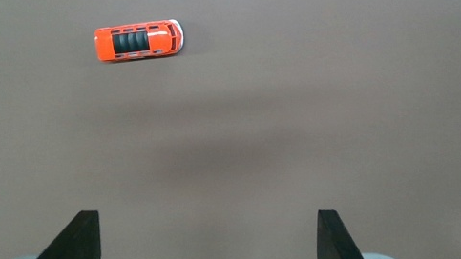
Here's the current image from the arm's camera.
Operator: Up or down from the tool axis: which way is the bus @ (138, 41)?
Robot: Up.
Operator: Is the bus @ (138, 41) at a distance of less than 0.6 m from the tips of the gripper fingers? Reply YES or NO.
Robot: YES.
